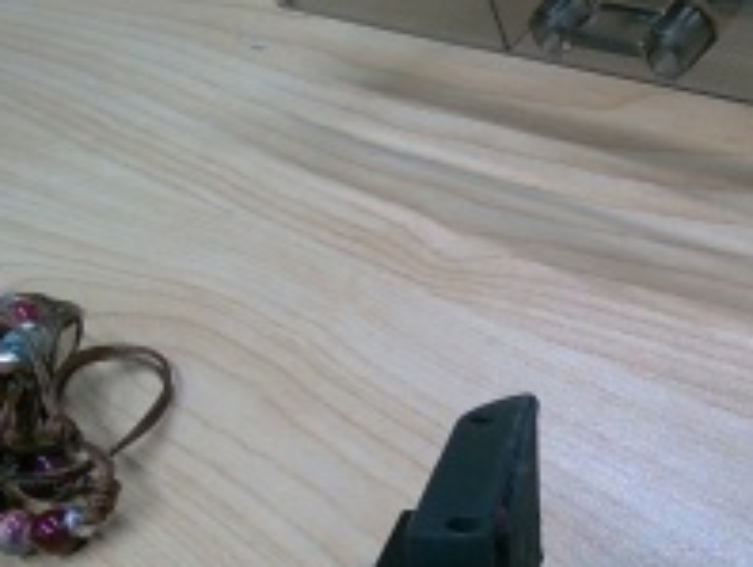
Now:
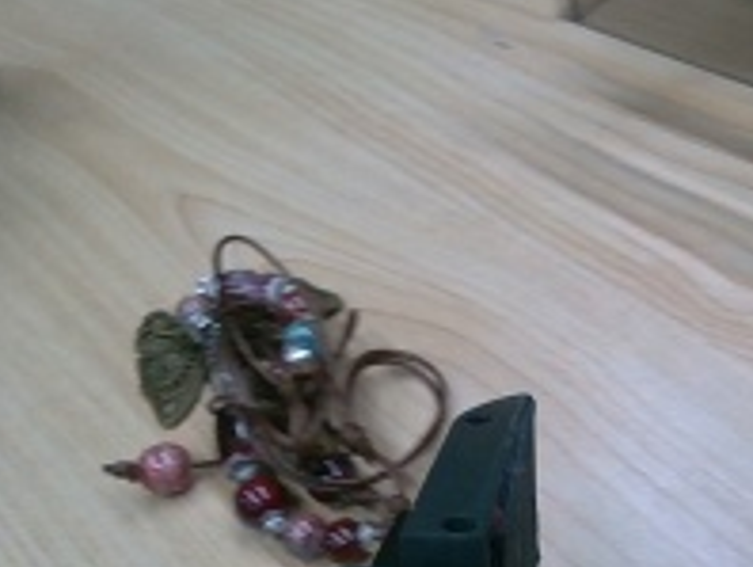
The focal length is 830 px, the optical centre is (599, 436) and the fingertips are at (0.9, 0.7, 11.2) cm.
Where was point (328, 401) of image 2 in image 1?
[37, 399]
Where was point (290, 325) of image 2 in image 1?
[6, 334]
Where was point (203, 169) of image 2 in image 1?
out of view
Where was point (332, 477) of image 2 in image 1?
[43, 471]
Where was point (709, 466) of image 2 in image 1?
[417, 405]
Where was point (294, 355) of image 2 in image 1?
out of view
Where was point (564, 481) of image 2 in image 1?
[287, 441]
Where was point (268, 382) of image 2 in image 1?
out of view
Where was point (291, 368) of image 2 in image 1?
out of view
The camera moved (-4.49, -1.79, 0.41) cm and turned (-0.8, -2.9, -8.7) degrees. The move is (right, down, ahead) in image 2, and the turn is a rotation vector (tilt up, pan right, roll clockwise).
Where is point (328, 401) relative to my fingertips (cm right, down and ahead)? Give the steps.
In image 1: (37, 399)
Lens distortion: small
Without the rotation = (37, 399) rotated by (0.8, 2.9, 8.7) degrees = (108, 310)
Disparity in x = 108 − 328 = -220 px
Pixels from centre = 108 − 599 = -491 px
Depth = (focal length × move right − pixels from centre × move ahead) ÷ disparity = (830 × (-4.49) − (-491) × 0.41) ÷ (-220) = (-3726.7 − (-201.31)) ÷ (-220) = -3525.39 ÷ (-220) = 16.0 cm
Right of the camera = (x − centre x) × depth ÷ focal length = (328 − 599) × 16.0 ÷ 830 = -5.2 cm
Down from the camera = (y − centre y) × depth ÷ focal length = (401 − 436) × 16.0 ÷ 830 = -0.7 cm
Offset = (right, down, depth) − fingertips = (-5.2, -0.7, 16.0) − (0.9, 0.7, 11.2) = (-6.1, -1.4, 4.8) cm
Between the fingers? no
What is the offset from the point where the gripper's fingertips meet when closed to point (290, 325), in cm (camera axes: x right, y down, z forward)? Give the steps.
In image 1: (6, 334)
Lens distortion: small
Without the rotation = (6, 334) rotated by (0.8, 2.9, 8.7) degrees = (88, 243)
Disparity in x = 88 − 290 = -202 px
Pixels from centre = 88 − 599 = -511 px
Depth = (focal length × move right − pixels from centre × move ahead) ÷ disparity = (830 × (-4.49) − (-511) × 0.41) ÷ (-202) = (-3726.7 − (-209.51)) ÷ (-202) = -3517.19 ÷ (-202) = 17.4 cm
Right of the camera = (x − centre x) × depth ÷ focal length = (290 − 599) × 17.4 ÷ 830 = -6.5 cm
Down from the camera = (y − centre y) × depth ÷ focal length = (325 − 436) × 17.4 ÷ 830 = -2.3 cm
Offset = (right, down, depth) − fingertips = (-6.5, -2.3, 17.4) − (0.9, 0.7, 11.2) = (-7.4, -3.0, 6.2) cm
Between the fingers? no
